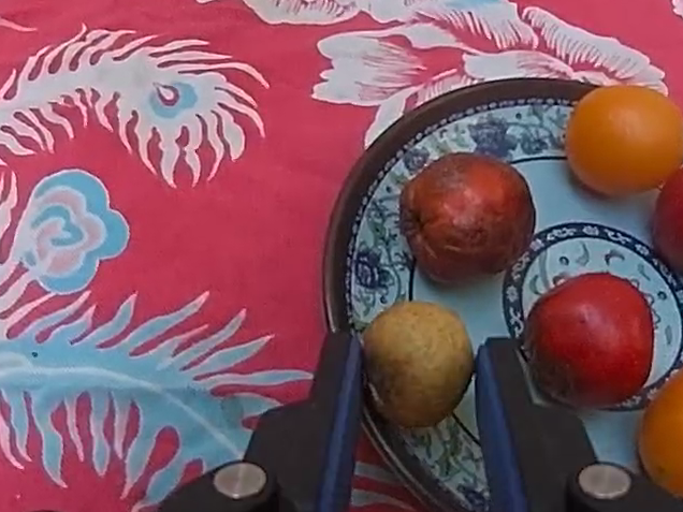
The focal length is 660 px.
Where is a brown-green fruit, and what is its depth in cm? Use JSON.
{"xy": [418, 355], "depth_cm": 11.8}
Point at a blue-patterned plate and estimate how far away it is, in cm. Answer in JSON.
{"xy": [520, 118], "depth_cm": 19.9}
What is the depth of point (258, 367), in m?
0.143
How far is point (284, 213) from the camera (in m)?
0.173
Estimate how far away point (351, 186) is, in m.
0.161
